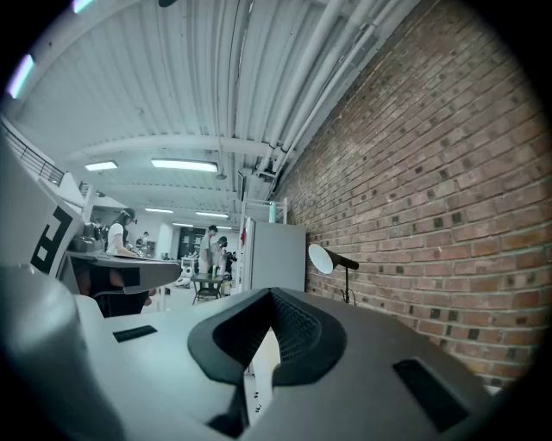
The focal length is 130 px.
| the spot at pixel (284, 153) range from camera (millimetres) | 1590 |
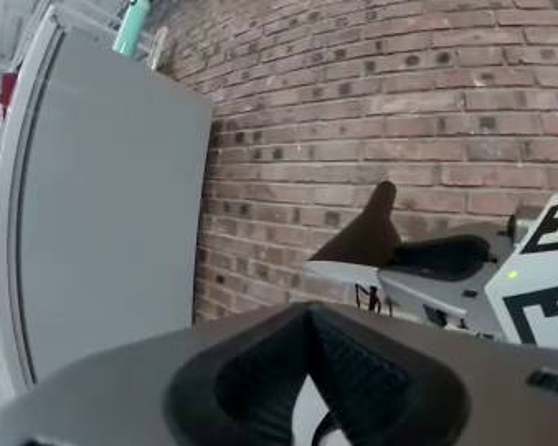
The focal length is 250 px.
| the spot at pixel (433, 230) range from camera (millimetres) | 486 |
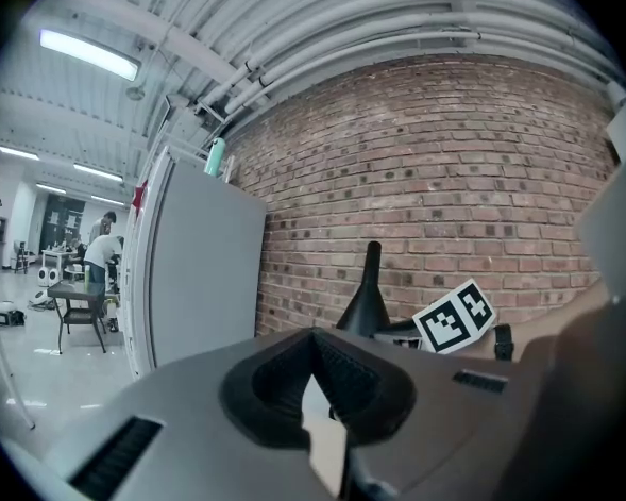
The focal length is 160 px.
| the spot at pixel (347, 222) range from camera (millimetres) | 670 |
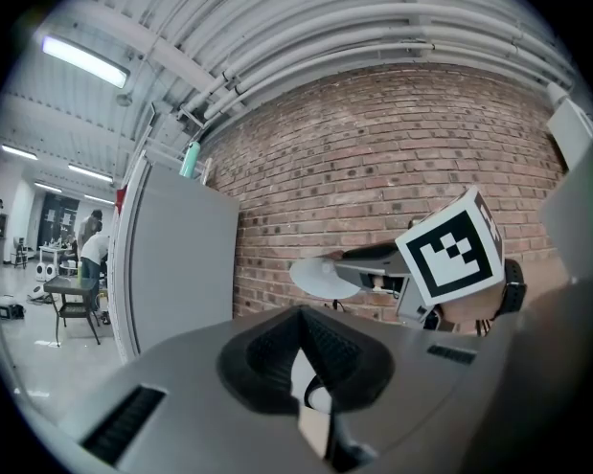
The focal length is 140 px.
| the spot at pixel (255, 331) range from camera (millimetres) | 66 |
